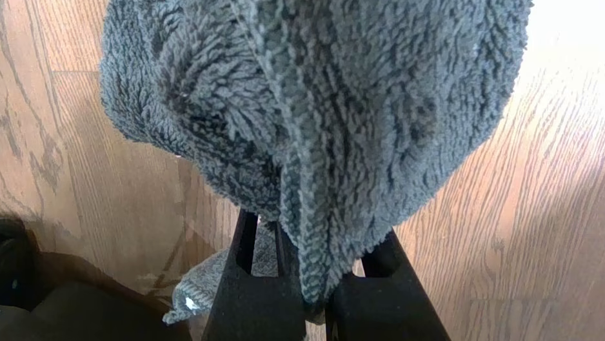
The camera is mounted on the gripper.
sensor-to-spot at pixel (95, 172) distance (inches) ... 18
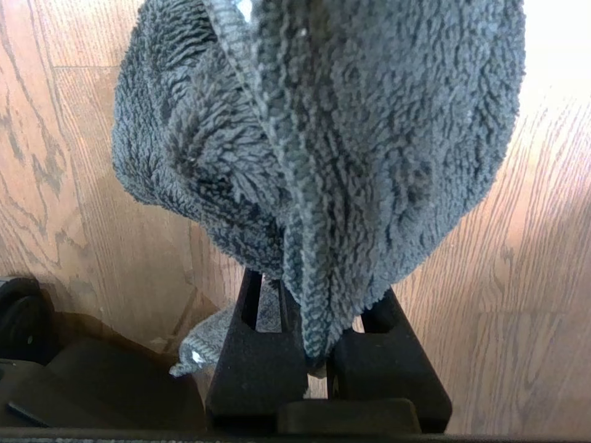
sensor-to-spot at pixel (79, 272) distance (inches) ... 19
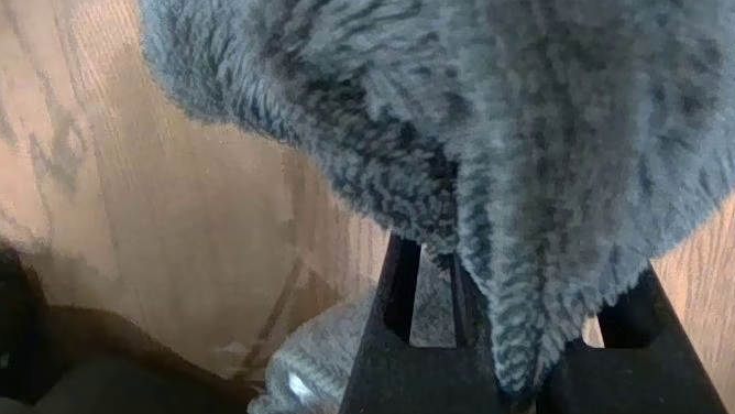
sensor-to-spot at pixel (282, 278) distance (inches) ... 21
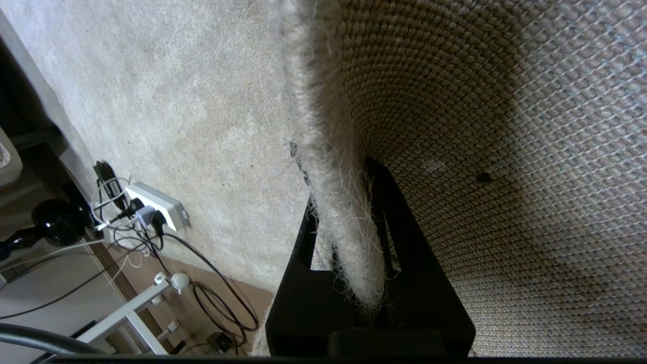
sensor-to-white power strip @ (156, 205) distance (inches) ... 26
